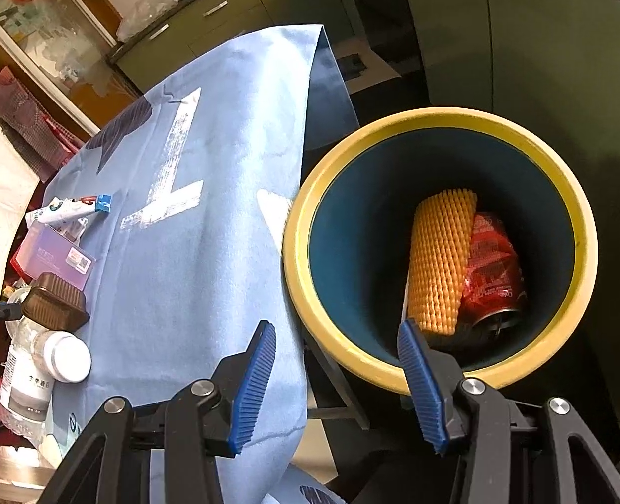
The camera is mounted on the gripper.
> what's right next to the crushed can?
a bumpy yellow-orange foam piece
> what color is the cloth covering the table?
The cloth is light blue with some white markings.
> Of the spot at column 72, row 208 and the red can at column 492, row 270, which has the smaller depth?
The red can.
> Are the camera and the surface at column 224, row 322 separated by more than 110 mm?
Yes.
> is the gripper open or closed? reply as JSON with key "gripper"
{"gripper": "open"}
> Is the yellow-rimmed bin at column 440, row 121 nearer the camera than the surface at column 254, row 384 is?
No.
